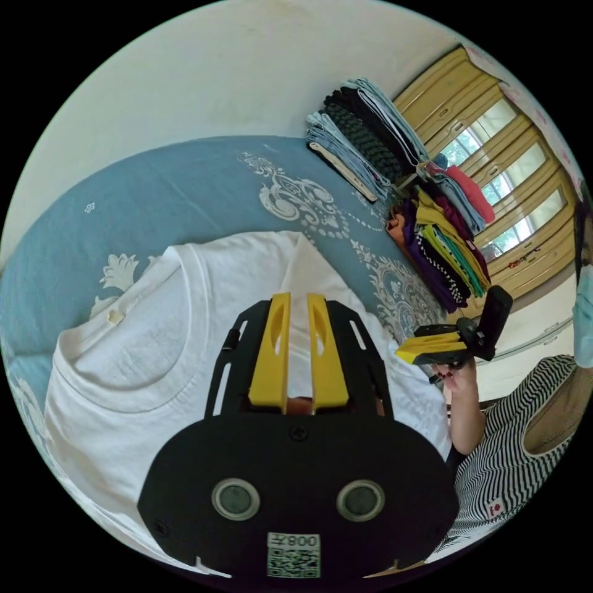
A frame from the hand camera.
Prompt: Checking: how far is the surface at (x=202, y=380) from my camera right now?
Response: 5 in.

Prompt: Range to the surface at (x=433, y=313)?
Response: 16 in.

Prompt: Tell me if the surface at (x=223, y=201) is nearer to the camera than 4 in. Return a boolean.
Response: False

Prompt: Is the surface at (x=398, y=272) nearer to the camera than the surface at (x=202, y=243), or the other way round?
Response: The surface at (x=202, y=243).

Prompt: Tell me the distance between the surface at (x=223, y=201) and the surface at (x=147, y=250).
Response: 5 in.

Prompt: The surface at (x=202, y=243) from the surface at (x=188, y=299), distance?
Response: 3 in.

